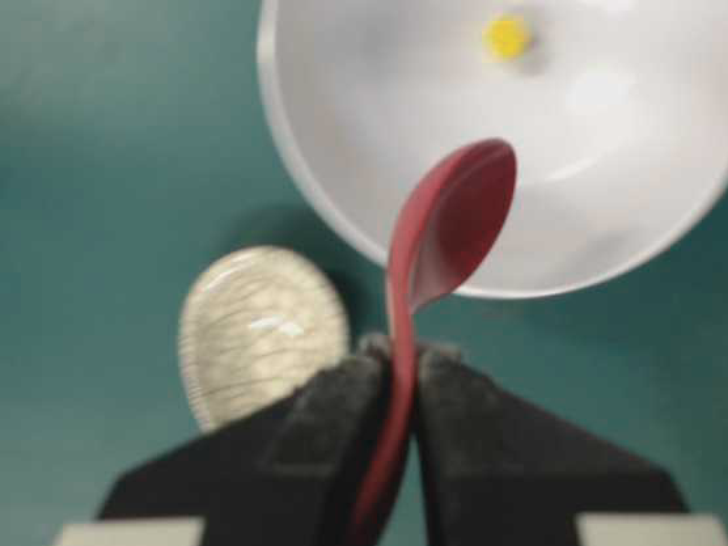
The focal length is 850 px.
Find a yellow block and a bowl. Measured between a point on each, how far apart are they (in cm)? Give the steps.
Yellow block: pixel (506, 36), depth ~ 30.2 cm
Bowl: pixel (327, 157), depth ~ 28.5 cm
Offset across the image ~ 7.7 cm
Depth offset = 30.2 - 28.5 = 1.7 cm
Straight-line distance = sqrt(offset across the image**2 + depth offset**2) = sqrt(7.7**2 + 1.7**2) = 7.9 cm
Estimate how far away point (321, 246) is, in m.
0.343
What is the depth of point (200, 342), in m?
0.331
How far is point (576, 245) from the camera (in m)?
0.286
